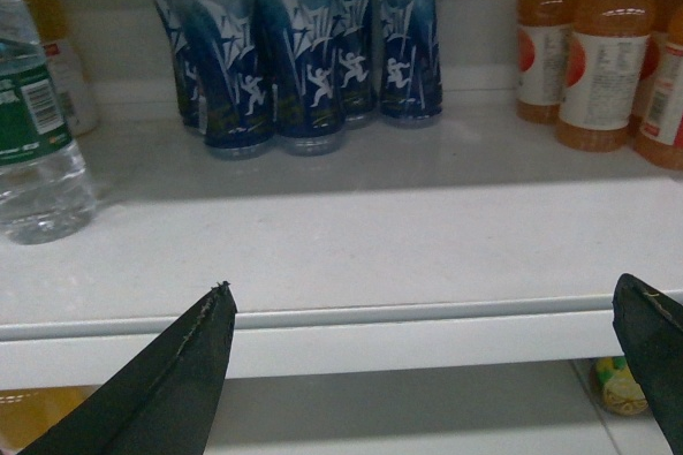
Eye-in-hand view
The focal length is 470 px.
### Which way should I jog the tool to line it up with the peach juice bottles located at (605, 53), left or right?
Right

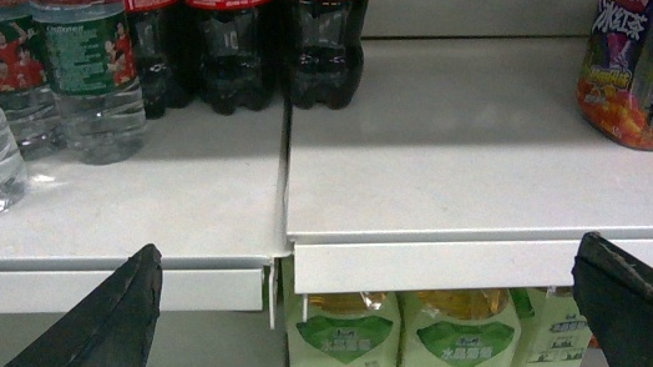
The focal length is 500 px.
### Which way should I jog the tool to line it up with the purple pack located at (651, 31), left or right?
Right

